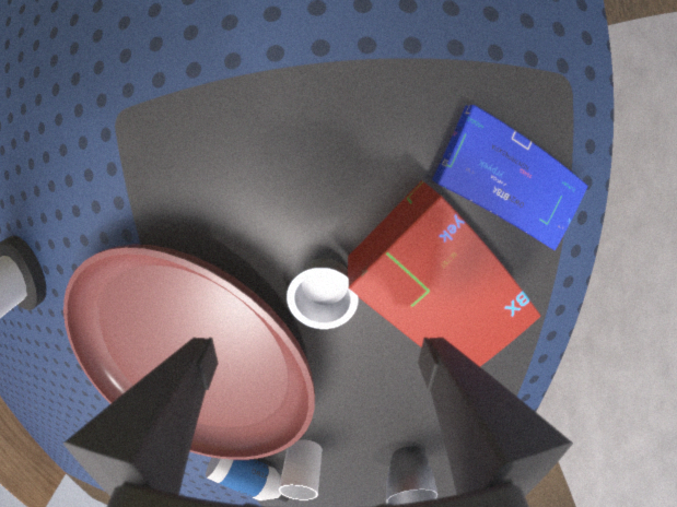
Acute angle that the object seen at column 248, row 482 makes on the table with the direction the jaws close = 36 deg
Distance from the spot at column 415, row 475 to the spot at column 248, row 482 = 190mm
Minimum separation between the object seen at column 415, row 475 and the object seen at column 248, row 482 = 124mm
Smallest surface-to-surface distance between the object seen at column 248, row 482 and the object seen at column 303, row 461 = 36mm
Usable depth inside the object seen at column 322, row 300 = 20mm
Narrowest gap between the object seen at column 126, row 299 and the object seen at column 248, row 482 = 9mm
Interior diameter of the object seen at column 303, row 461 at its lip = 39mm
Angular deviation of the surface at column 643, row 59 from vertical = 0 deg
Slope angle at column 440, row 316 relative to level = 0 deg
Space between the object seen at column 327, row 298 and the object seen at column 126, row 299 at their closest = 10mm
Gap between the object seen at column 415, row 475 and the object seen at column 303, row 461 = 74mm
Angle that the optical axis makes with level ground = 67 deg
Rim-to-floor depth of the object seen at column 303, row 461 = 55mm
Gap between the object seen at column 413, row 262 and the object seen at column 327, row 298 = 4mm
